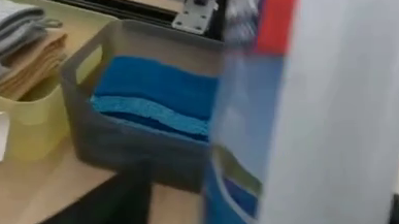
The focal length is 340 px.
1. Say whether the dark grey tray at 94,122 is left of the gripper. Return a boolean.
True
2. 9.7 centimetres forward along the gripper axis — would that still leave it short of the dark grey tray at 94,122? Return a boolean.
True
